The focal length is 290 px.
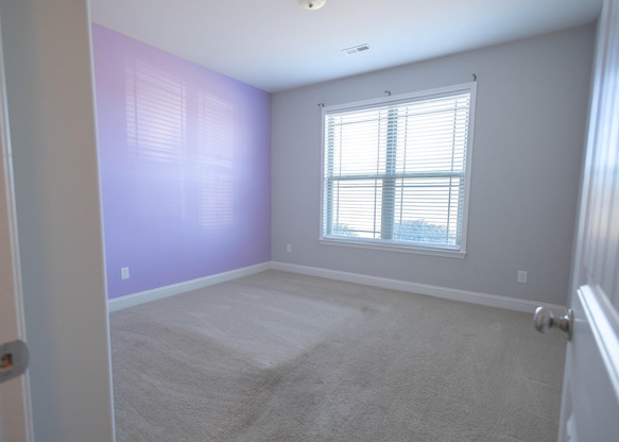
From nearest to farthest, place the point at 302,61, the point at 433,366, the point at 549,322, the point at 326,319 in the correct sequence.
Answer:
the point at 549,322 → the point at 433,366 → the point at 326,319 → the point at 302,61

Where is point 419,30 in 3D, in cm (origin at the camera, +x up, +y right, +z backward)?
(175, 101, -270)

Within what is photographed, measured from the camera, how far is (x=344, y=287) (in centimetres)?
378

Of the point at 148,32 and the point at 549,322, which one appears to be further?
the point at 148,32

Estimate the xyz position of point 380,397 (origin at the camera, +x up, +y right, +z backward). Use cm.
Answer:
(-103, 41, -170)

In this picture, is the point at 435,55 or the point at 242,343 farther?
the point at 435,55

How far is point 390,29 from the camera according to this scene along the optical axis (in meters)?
2.69

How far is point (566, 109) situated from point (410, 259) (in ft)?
6.79

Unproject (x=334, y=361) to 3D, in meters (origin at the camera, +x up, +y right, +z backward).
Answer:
(-0.99, 0.18, -2.07)

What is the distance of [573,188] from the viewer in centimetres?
269

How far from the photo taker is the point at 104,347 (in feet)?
2.27

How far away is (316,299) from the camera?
3.34 metres

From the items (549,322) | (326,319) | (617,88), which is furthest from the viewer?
(326,319)

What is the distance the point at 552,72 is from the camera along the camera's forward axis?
2717 mm

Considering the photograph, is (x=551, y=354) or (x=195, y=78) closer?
(x=551, y=354)

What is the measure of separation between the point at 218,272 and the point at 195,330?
1481mm

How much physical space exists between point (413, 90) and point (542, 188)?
170 centimetres

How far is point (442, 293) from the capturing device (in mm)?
3387

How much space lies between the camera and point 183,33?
283cm

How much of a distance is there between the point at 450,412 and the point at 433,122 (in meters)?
2.89

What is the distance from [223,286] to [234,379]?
2053mm

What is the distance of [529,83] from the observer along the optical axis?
111 inches

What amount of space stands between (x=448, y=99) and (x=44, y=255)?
367 cm
